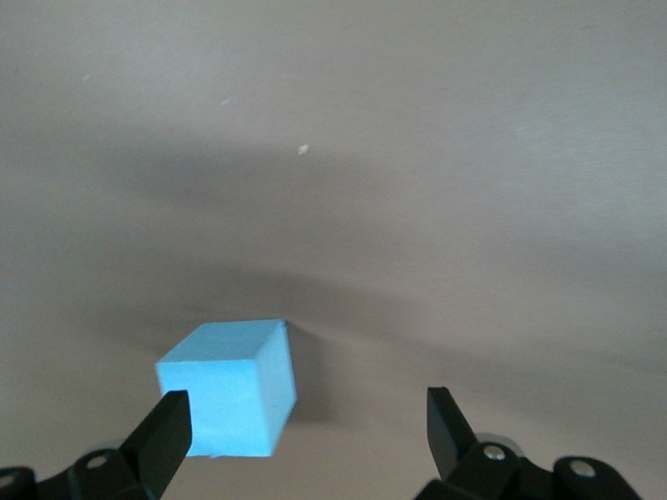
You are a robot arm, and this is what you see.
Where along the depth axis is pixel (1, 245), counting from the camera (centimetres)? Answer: In camera coordinates, pixel (1, 245) has a depth of 29.4 centimetres.
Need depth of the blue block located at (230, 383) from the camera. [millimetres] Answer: From the viewpoint of this photo, the blue block located at (230, 383) is 215 millimetres away.
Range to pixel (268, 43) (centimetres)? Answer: Seen from the camera, pixel (268, 43) lies at a depth of 23.5 centimetres.
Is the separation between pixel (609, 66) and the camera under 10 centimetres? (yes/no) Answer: No.
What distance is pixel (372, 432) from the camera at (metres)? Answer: Relative to the camera, pixel (372, 432) sits at a depth of 0.280 metres.
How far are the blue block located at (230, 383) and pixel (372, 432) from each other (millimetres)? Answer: The distance of the blue block located at (230, 383) from pixel (372, 432) is about 119 millimetres.
